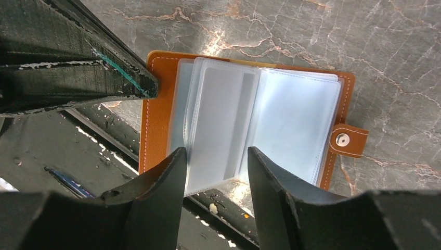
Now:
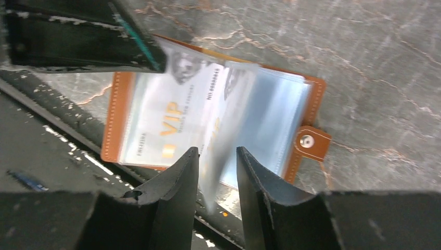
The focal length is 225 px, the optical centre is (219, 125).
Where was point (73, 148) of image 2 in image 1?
[103, 149]
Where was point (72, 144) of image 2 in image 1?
[101, 144]
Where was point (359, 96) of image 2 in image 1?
[393, 109]
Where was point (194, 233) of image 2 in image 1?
[217, 233]
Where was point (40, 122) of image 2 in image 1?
[72, 123]
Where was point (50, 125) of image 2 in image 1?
[81, 126]
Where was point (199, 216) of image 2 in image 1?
[221, 217]
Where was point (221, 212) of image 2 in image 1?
[242, 214]
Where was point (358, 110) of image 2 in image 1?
[390, 123]
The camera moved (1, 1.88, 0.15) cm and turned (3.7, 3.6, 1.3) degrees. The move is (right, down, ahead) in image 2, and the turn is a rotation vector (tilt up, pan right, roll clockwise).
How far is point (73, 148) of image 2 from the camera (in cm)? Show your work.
Match in image 1: (103, 149)
Lens distortion: small
Corrected for the turn = (103, 149) rotated by (-3.7, -3.6, -1.3) degrees = (84, 168)
Parallax in y = 168 - 148 = 20 px
Pixels from centre = 168 - 125 = 43 px
Depth = (focal length * move down - pixels from centre * move ahead) / parallax = (225 * 1.88 - 43 * 0.15) / 20 = (423 - 6.45) / 20 = 416.55 / 20 = 20.8 cm
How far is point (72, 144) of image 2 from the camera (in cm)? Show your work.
Match in image 1: (101, 144)
Lens distortion: small
Corrected for the turn = (101, 144) rotated by (-3.7, -3.6, -1.3) degrees = (82, 163)
Parallax in y = 163 - 144 = 19 px
Pixels from centre = 163 - 125 = 38 px
Depth = (focal length * move down - pixels from centre * move ahead) / parallax = (225 * 1.88 - 38 * 0.15) / 19 = (423 - 5.7) / 19 = 417.3 / 19 = 22.0 cm
